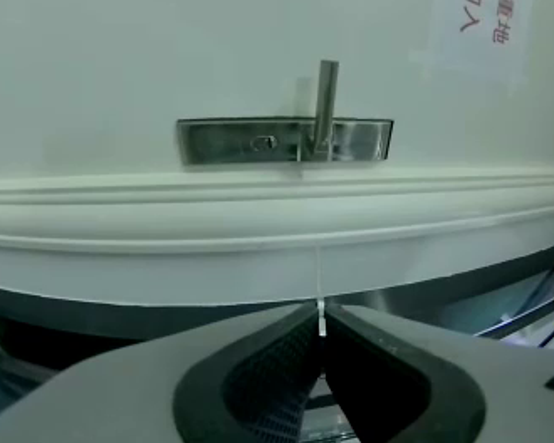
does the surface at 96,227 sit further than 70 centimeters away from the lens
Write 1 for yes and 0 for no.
0

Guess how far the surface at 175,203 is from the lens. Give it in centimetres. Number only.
38.4

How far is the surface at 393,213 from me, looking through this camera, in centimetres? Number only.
41.0

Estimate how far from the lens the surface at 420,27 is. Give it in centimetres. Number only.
26.7

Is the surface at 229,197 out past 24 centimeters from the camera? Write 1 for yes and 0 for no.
1

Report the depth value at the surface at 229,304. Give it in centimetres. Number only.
54.3

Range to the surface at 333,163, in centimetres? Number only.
39.0

